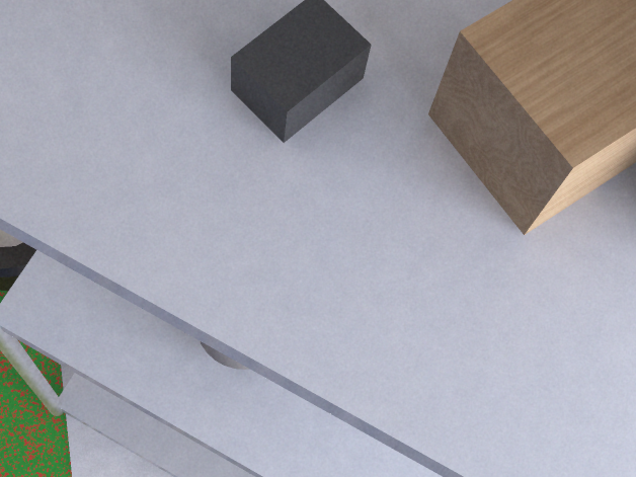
Taking depth into account, the cube at (561, 94) and the spot at (178, 454) are 41.2 centimeters apart.
Seen from the camera, the block at (299, 66) lies at a depth of 27.5 centimeters.
Measured from the camera, the farther of the spot at (178, 104) and the cube at (561, 94) is the spot at (178, 104).
The spot at (2, 102) appears at a camera distance of 28.5 centimeters.
Comparing the spot at (159, 438) with the spot at (621, 368), the object at greater depth is the spot at (159, 438).
Between the spot at (178, 454) and the spot at (2, 134), the object deeper in the scene is the spot at (178, 454).
